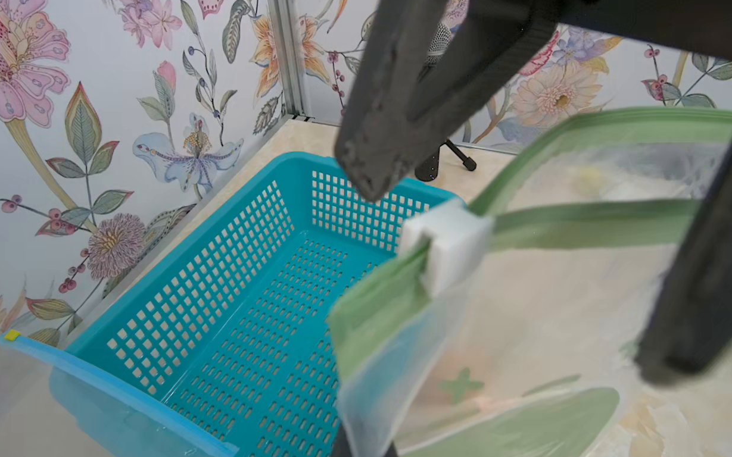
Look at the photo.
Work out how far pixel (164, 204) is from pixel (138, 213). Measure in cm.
4.6
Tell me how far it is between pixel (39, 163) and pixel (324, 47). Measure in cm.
52.7
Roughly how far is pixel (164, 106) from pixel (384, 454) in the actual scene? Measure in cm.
59.5
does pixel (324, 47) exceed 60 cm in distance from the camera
yes
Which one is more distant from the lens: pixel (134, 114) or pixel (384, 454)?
pixel (134, 114)
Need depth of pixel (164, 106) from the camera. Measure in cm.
55.8
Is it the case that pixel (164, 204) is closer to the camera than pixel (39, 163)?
no
